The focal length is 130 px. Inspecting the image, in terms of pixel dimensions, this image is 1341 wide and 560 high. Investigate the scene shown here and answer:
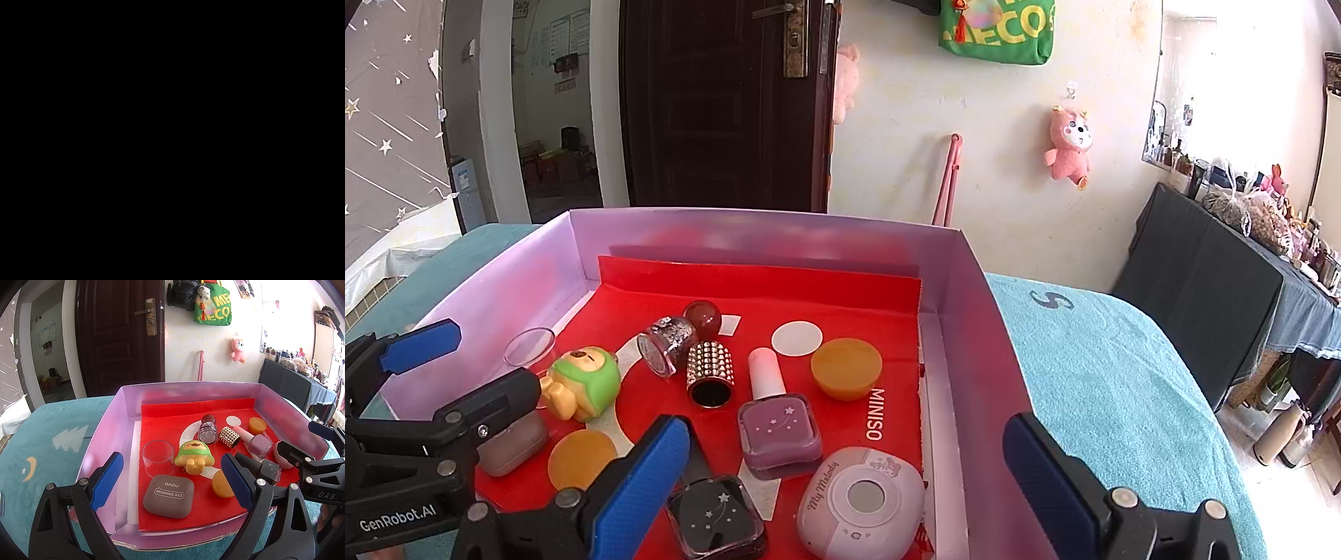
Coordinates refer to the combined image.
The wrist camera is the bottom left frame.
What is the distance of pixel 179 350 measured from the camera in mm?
1039

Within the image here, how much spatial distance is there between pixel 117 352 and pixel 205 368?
30.22 inches

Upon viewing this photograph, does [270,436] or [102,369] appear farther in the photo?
[102,369]

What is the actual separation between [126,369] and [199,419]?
32.23 inches

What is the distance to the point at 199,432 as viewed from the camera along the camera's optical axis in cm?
19.5

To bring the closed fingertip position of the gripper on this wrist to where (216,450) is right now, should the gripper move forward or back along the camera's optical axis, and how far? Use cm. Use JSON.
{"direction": "forward", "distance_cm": 5.6}

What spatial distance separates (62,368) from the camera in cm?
248.1

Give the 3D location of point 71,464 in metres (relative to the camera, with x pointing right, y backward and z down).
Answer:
(-0.158, -0.156, 0.073)

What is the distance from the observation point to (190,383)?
0.233m

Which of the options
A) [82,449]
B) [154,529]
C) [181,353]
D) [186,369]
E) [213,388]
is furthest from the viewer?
[186,369]

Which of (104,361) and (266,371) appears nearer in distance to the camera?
(104,361)

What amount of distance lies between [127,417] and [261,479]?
236 mm

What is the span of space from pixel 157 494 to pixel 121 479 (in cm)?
6.1

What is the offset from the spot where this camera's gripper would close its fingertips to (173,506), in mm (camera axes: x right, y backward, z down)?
(3, 27, 48)

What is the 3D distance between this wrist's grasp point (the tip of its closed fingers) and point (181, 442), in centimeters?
7.4

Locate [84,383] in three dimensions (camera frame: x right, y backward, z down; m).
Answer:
(-0.834, -1.048, -0.331)

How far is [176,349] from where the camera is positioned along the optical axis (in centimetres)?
103.4

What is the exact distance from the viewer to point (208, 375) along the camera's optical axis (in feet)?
3.884

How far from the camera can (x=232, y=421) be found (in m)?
0.241

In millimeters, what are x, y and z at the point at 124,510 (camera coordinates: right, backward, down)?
(-51, -113, 102)

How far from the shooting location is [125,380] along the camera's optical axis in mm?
932

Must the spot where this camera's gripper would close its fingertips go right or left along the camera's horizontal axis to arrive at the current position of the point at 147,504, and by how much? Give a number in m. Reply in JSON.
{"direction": "left", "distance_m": 0.022}

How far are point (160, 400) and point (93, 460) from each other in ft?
0.539

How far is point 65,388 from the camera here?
2.549 meters

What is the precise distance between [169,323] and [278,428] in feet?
3.533

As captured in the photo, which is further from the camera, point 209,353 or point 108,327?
point 209,353

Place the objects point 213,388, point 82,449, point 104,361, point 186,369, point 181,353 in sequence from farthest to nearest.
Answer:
1. point 186,369
2. point 181,353
3. point 104,361
4. point 213,388
5. point 82,449
